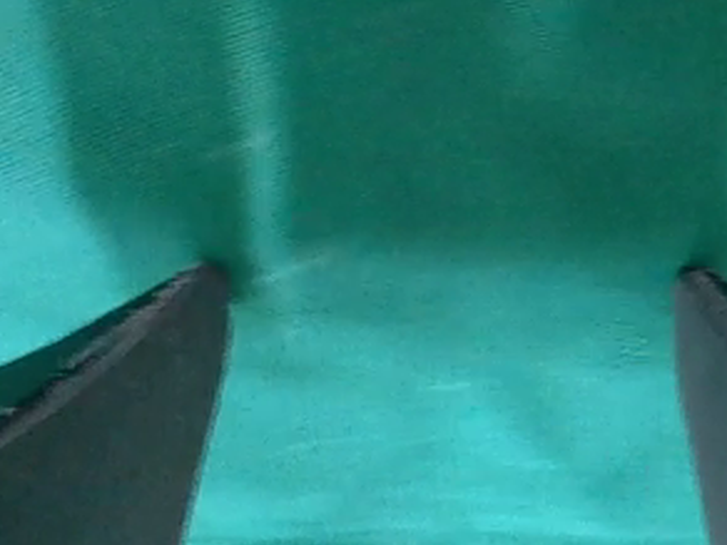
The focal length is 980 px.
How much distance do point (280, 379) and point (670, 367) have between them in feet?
0.216

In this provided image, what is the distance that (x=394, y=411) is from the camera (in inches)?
6.90

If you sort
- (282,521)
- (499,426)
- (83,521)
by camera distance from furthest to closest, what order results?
(282,521), (499,426), (83,521)

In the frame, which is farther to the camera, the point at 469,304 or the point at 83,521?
the point at 469,304

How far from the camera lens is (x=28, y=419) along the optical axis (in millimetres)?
94

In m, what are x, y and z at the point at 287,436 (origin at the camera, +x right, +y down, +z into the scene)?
(-0.013, 0.029, 0.183)

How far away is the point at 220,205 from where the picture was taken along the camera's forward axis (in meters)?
0.144

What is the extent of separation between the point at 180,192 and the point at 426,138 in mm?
37

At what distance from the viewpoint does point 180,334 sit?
132 mm

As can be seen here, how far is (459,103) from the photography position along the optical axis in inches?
5.01

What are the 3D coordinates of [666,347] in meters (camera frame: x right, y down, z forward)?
(0.050, 0.012, 0.158)

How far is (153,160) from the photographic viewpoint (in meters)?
0.139

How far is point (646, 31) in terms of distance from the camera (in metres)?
0.117

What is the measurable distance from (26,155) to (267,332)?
46 mm

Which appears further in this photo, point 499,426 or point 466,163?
point 499,426

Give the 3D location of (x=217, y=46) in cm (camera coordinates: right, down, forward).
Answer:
(-1.8, -2.9, 12.5)

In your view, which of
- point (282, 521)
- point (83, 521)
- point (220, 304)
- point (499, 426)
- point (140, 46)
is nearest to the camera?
point (83, 521)

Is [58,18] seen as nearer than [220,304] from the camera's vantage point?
Yes

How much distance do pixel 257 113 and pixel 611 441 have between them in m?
0.091

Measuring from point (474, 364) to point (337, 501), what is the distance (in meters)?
0.049

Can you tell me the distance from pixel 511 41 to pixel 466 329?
0.179ft

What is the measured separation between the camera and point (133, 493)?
0.117 meters

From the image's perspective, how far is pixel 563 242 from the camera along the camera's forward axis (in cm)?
14.3
